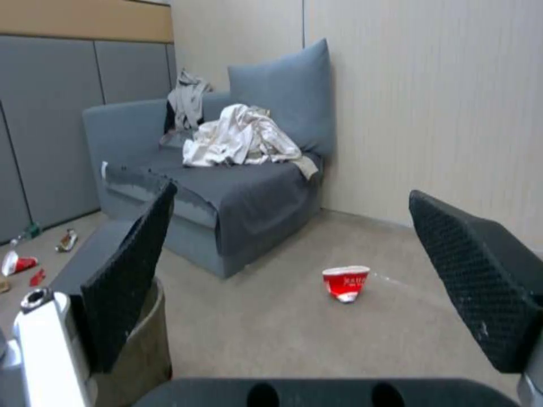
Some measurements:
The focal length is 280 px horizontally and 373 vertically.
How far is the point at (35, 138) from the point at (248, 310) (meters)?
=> ~1.66 meters
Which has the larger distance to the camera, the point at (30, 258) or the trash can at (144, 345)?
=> the point at (30, 258)
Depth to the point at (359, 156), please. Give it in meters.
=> ~1.41 meters
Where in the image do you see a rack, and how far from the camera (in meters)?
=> I can't answer that: there isn't a rack in the photo.
